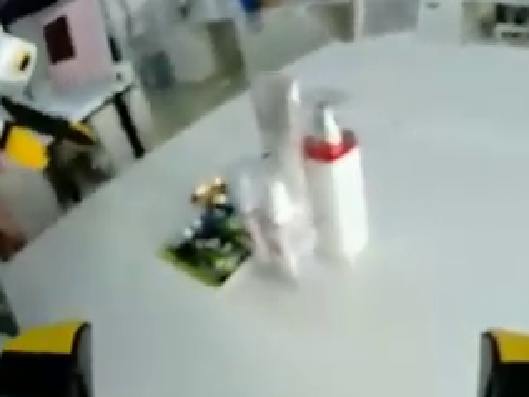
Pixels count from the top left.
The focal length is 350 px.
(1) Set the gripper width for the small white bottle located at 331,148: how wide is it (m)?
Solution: 0.047 m or so.
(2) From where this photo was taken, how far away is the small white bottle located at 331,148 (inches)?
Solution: The camera is 11.0 in from the small white bottle located at 331,148.
